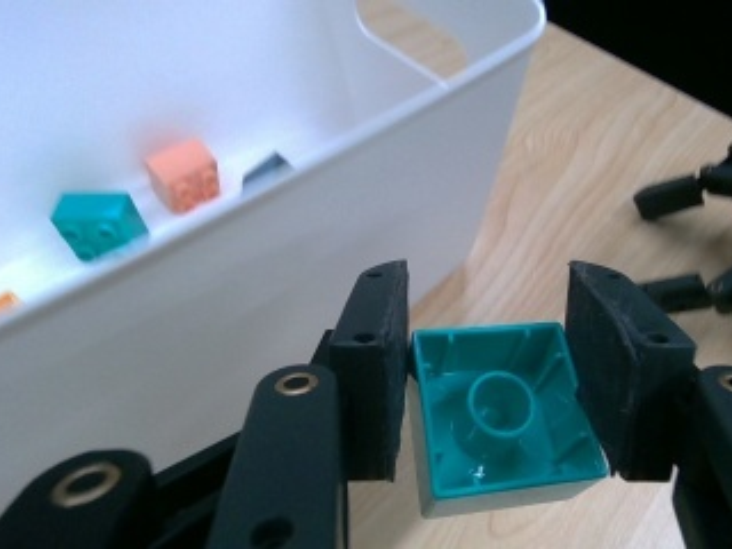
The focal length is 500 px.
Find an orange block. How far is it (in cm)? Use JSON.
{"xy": [181, 165], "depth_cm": 27.3}
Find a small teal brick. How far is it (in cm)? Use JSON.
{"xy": [97, 220], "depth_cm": 24.3}
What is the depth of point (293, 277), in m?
0.156
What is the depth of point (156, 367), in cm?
13.4
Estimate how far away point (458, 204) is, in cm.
21.9
